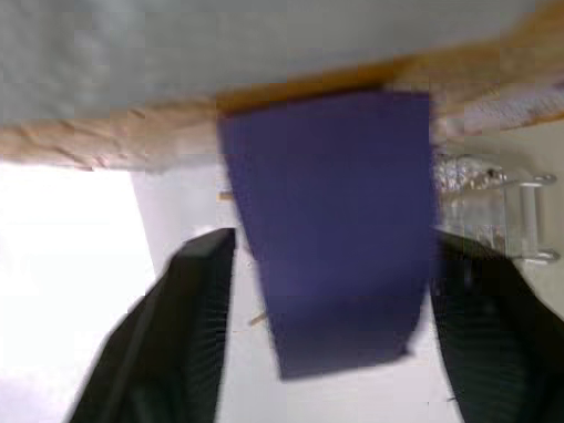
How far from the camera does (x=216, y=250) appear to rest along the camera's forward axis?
0.085 m

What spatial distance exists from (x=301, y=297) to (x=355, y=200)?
0.021 m

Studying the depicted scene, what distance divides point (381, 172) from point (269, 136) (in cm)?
1.9

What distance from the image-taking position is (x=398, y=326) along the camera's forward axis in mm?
86

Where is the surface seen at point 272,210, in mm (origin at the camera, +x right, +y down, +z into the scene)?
(-2, 0, 73)

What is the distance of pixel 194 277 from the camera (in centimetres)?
7.7

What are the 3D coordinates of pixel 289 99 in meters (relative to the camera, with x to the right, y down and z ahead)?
(0.001, -0.017, 0.067)

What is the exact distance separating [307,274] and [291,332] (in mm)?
14

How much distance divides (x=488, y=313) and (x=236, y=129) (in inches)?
1.92

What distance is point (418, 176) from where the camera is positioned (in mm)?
73

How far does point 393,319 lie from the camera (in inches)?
3.37

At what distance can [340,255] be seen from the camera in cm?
7.7

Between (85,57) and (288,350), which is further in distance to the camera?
(288,350)

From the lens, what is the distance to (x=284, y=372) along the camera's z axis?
0.301ft

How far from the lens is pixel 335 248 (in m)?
0.077

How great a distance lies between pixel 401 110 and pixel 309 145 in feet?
0.051

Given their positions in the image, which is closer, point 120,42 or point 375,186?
point 120,42

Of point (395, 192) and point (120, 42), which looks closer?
point (120, 42)

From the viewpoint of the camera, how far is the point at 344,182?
0.071 metres

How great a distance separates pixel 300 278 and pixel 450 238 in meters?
0.031

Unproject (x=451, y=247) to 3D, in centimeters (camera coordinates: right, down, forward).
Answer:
(3.2, 0.7, 8.1)
